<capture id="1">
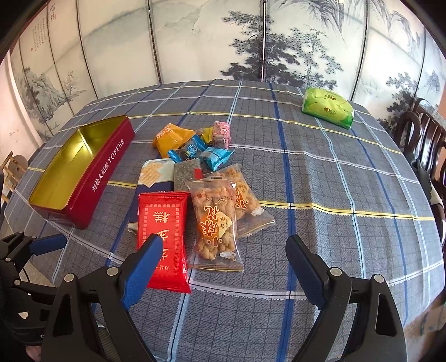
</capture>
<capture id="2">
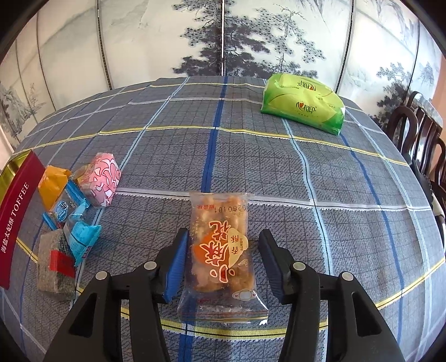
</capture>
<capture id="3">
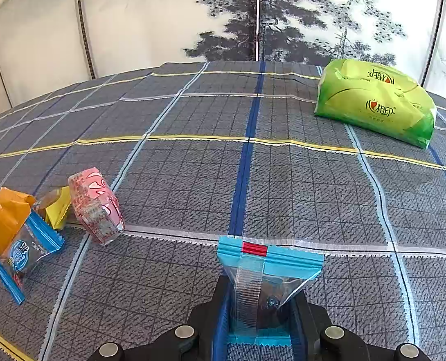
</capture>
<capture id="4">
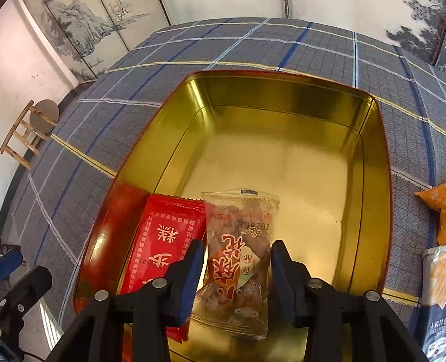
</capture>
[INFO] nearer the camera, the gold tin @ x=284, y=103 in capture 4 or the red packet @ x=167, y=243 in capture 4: red packet
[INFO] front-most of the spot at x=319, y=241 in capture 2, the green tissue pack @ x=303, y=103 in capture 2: spot at x=319, y=241 in capture 2
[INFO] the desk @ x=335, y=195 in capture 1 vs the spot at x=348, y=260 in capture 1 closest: spot at x=348, y=260 in capture 1
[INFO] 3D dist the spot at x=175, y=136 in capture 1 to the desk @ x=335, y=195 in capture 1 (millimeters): 261
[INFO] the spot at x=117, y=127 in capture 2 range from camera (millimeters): 234
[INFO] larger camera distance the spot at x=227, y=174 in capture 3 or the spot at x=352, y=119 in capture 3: spot at x=352, y=119 in capture 3
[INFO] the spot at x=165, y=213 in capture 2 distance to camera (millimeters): 139
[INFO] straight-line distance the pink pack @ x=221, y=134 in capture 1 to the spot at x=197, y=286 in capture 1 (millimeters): 209
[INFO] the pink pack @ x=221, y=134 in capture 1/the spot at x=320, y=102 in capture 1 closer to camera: pink pack @ x=221, y=134 in capture 1
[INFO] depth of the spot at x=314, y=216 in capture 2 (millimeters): 138
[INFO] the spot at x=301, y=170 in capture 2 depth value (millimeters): 173
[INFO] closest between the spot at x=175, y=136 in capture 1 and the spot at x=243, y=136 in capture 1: spot at x=175, y=136 in capture 1
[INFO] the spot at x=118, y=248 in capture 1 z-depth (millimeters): 173
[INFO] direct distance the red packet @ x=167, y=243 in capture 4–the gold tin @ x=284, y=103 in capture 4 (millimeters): 161
